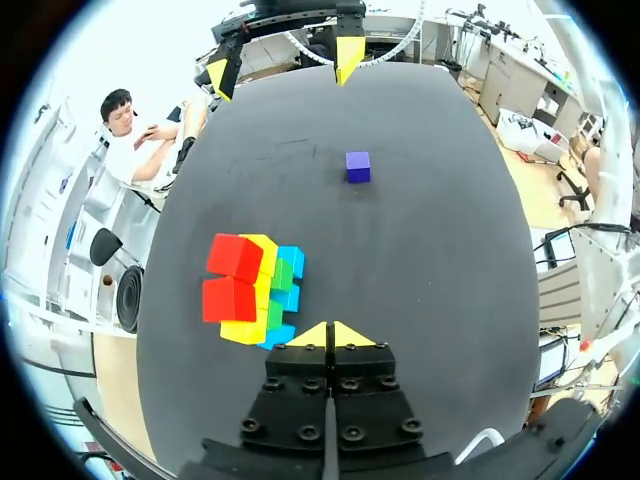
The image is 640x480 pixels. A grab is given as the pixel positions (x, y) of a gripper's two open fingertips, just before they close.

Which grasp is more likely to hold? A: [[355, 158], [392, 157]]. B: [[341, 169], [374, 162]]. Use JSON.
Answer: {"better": "B", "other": "finger_hits_object"}

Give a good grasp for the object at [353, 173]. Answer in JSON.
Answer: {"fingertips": [[340, 172], [377, 170]]}

